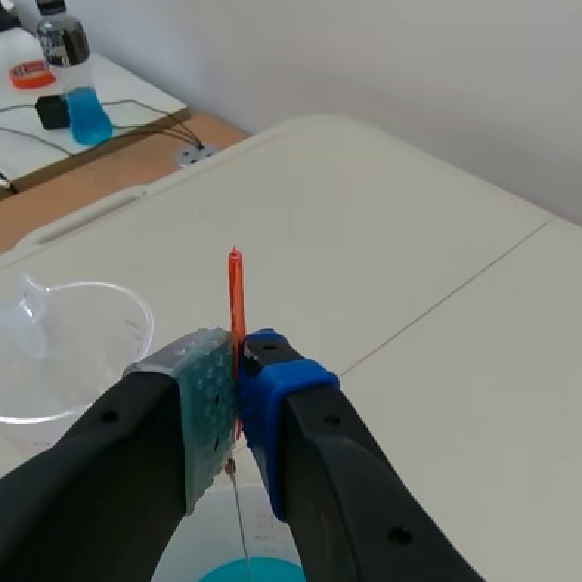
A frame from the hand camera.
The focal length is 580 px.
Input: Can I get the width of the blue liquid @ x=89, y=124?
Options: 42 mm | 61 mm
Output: 61 mm
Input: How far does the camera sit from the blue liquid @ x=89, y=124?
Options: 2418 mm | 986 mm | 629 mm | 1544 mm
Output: 986 mm
